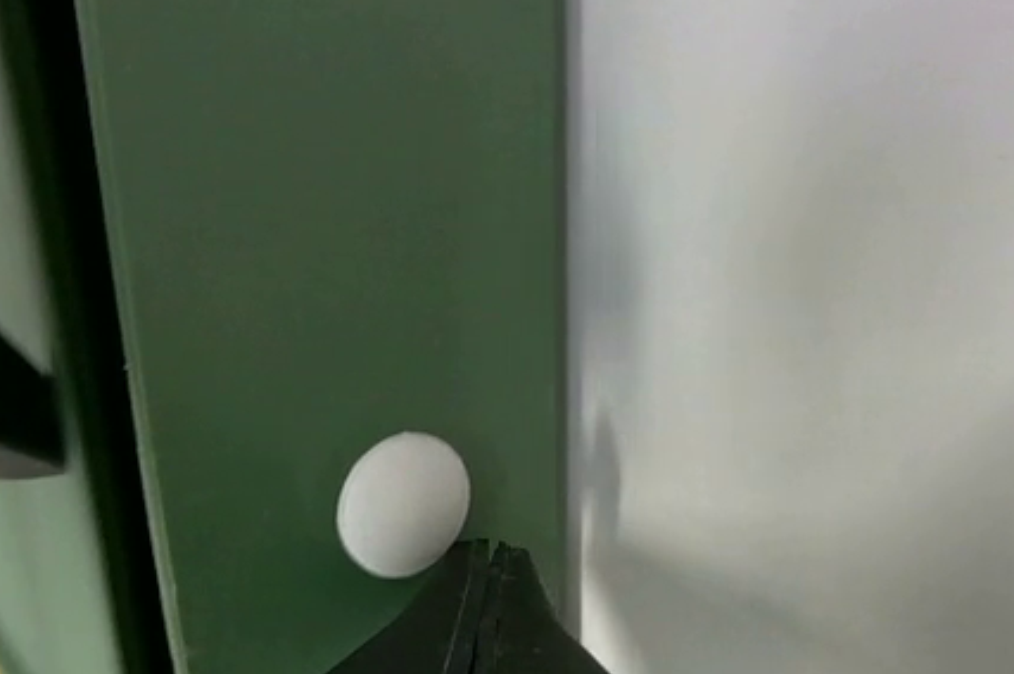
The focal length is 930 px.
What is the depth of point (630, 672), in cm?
17.0
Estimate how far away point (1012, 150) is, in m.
0.100
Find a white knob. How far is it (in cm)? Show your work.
Location: (402, 511)
Endpoints: (350, 557), (454, 453)
Size in the image = sqrt((454 - 350)**2 + (557 - 453)**2) = 147 px
True size ~ 2.2 cm
Distance from the camera = focal length * true size / size in the image = 930 * 2.2 / 147 = 13.9 cm
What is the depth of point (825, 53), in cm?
11.4
